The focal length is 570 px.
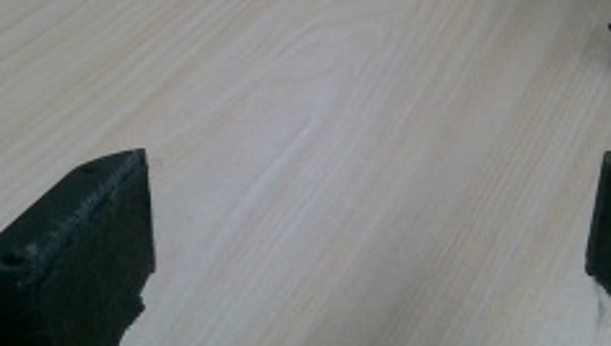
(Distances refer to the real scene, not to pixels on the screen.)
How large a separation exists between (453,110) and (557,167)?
46 mm

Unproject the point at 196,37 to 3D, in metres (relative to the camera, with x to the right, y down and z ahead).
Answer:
(-0.048, -0.060, 0.248)

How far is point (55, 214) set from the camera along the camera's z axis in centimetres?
7.5

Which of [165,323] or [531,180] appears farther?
[531,180]

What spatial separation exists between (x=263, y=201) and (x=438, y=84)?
92 millimetres

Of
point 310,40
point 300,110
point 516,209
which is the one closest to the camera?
point 516,209

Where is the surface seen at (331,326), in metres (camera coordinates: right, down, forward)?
(0.009, 0.049, 0.184)

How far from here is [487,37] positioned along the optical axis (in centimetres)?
25.3

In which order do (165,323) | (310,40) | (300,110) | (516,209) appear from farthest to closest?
(310,40) > (300,110) > (516,209) > (165,323)

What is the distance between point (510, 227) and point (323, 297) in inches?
2.88

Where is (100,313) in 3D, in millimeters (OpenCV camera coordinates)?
(-28, 19, 79)

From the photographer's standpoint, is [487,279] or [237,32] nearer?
[487,279]

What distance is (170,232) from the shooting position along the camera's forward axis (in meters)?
0.200

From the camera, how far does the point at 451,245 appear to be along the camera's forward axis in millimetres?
200

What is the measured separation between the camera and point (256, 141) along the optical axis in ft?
0.724

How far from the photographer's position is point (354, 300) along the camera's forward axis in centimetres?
18.9

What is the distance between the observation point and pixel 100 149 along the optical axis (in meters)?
0.217

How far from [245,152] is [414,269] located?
77mm

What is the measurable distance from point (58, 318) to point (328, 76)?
0.184m

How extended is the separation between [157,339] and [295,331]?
0.143ft

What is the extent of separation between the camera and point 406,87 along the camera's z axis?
0.237 meters

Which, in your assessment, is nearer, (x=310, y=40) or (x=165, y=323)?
(x=165, y=323)

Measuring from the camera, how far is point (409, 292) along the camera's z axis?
19.0cm
